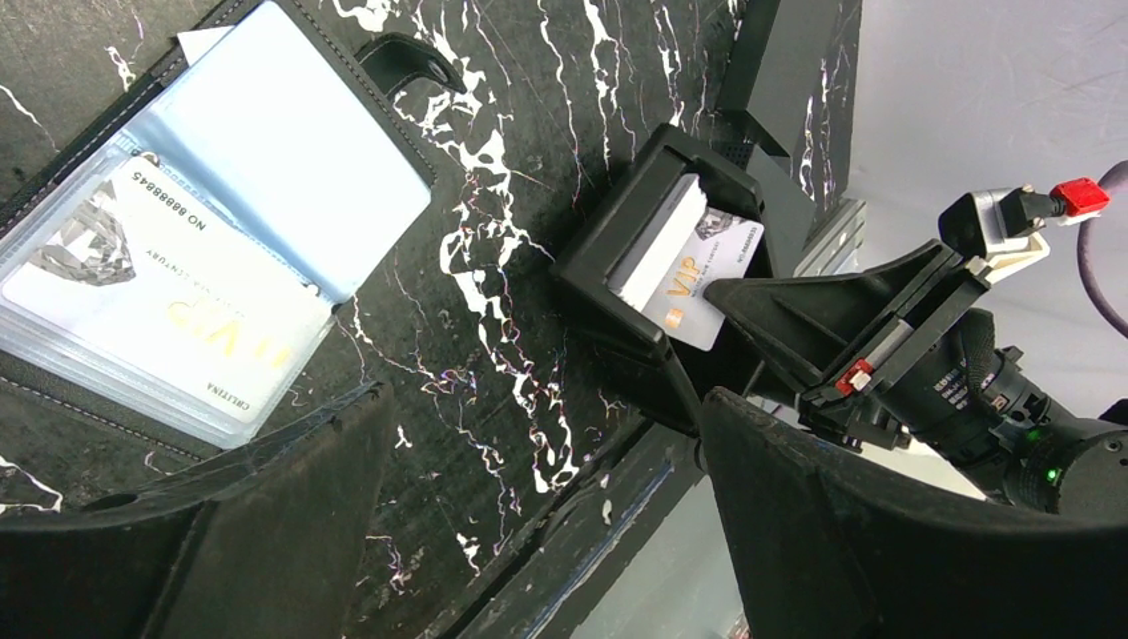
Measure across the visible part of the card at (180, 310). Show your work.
Physical size ≈ 8.6 cm
Opposite edges: (63, 220), (279, 387)
Size in the image = √((279 - 63)² + (387 - 220)²) = 273 px
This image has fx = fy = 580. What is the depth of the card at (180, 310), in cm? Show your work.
Depth = focal length × physical size / size in the image = 580 × 8.6 / 273 = 18.3 cm
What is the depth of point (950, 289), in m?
0.289
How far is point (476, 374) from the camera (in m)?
0.321
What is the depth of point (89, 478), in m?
0.198
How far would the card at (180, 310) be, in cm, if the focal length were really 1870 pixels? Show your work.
Depth = focal length × physical size / size in the image = 1870 × 8.6 / 273 = 58.9 cm
